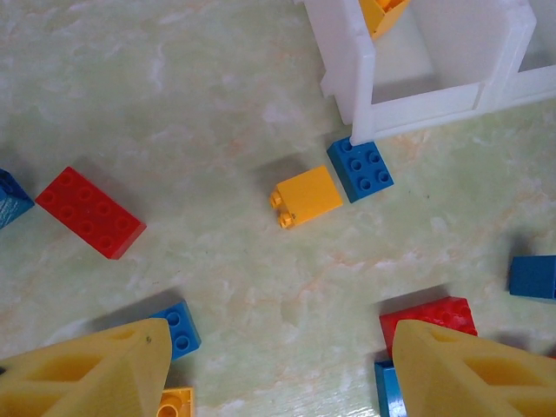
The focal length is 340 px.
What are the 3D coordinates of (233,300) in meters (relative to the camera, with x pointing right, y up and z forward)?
(-0.033, -0.067, 0.249)

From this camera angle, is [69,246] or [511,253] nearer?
[69,246]

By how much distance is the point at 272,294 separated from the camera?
0.832ft

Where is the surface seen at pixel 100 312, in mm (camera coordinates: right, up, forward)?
(-123, -72, 235)

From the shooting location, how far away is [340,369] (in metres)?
0.251

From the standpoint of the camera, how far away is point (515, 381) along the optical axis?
0.219 ft

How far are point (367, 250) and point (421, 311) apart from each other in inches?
2.32

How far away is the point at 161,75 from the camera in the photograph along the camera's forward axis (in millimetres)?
271

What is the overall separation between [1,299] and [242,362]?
16.9 cm

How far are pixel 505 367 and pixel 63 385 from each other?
85 mm

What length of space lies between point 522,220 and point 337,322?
0.187m

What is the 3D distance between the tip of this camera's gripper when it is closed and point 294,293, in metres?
0.165

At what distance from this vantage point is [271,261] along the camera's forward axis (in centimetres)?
25.8

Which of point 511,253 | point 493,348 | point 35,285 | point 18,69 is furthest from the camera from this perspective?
point 511,253

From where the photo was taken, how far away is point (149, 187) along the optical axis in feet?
0.836

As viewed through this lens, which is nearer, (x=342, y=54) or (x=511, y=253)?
(x=342, y=54)

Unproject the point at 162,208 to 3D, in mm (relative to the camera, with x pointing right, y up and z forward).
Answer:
(-86, -1, 253)

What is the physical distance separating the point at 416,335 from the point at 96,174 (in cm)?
24.5

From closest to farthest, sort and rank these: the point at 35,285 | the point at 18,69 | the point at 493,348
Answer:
the point at 493,348
the point at 35,285
the point at 18,69

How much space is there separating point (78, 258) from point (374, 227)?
8.75 inches

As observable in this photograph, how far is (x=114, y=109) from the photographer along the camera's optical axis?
0.857 ft

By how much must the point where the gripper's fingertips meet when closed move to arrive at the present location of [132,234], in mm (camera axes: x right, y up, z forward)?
(-99, 12, 134)

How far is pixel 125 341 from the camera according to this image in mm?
75

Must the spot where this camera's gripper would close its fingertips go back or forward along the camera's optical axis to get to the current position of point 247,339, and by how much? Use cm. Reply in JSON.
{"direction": "forward", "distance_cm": 15.0}

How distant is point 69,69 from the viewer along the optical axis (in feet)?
0.858

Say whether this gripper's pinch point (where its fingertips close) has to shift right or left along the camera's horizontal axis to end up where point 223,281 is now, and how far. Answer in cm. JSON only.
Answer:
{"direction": "left", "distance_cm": 4.1}

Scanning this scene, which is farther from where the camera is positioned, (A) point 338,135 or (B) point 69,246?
(A) point 338,135
